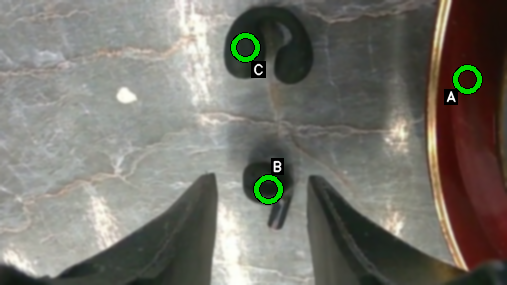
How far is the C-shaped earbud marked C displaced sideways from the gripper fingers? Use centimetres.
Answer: 0.4 centimetres to the left
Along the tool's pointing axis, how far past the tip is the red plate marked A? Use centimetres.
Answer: 1.2 centimetres
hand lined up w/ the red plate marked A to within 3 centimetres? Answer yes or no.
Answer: no
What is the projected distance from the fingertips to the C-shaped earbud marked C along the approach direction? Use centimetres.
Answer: 1.8 centimetres
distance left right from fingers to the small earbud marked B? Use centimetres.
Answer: 0.2 centimetres to the right
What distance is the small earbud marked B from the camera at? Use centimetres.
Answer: 15.3 centimetres
